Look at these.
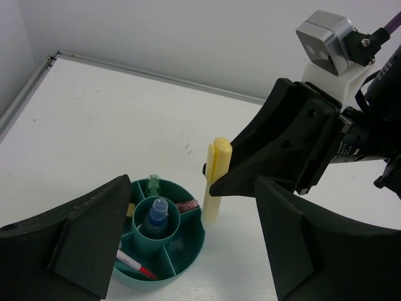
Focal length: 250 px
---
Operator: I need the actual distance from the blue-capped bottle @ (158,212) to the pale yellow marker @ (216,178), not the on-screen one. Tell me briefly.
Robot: Around 4.1 inches.
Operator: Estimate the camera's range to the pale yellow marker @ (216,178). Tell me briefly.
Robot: The depth is 8.8 inches.
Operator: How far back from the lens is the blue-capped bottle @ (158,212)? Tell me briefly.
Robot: I'd say 11.4 inches.
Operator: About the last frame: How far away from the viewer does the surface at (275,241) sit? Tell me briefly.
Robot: Approximately 4.4 inches.
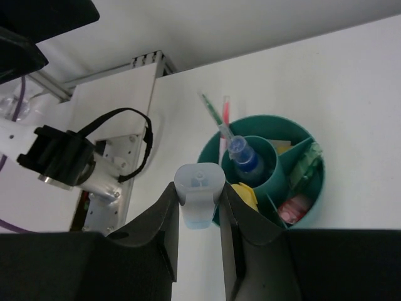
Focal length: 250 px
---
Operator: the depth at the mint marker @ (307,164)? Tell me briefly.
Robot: The depth is 10.5 inches.
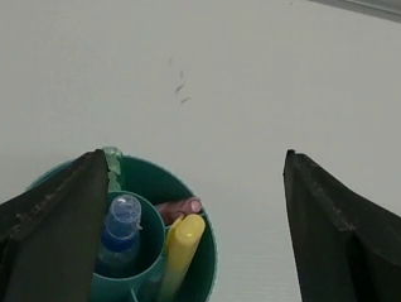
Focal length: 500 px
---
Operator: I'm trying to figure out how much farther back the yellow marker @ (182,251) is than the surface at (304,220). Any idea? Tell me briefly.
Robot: Around 8.1 inches deeper.
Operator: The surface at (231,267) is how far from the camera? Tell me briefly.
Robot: Close to 18.3 inches.
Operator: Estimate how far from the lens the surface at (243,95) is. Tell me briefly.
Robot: I'd estimate 22.9 inches.
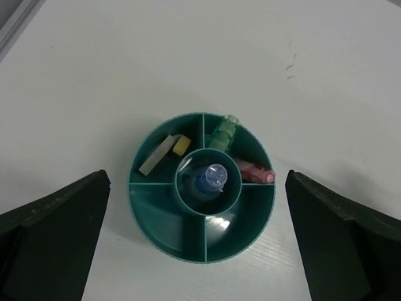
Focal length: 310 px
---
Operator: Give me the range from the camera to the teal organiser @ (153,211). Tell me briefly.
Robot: I'd say 15.1 inches.
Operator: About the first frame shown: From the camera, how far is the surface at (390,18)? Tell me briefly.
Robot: The depth is 25.1 inches.
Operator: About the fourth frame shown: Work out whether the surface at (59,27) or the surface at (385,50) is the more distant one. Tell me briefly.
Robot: The more distant is the surface at (385,50).
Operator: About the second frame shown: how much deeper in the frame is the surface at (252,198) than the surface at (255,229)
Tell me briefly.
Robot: 5.8 inches farther.
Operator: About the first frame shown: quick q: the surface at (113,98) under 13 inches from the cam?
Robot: no
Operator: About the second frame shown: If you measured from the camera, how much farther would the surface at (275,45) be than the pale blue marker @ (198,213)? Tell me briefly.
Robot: Around 17.7 inches deeper.
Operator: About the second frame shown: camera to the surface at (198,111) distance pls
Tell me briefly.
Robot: The depth is 19.1 inches.
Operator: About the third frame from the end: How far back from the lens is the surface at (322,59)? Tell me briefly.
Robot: Roughly 16.7 inches from the viewpoint.
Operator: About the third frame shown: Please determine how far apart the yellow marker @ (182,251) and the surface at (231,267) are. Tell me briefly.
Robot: roughly 6.0 inches
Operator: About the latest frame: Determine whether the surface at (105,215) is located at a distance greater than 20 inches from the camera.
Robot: no
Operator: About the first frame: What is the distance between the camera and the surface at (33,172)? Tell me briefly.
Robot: The camera is 17.1 inches from the surface at (33,172).
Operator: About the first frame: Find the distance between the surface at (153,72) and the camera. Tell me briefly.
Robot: It's about 28.9 inches away.
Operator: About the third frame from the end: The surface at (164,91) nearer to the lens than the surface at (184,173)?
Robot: no
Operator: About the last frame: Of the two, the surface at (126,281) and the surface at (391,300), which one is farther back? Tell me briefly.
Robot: The surface at (126,281) is the farther one.
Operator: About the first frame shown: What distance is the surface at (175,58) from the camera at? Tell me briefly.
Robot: Depth: 28.1 inches.
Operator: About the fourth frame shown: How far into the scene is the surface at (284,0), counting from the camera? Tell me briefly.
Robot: Estimated at 19.7 inches.
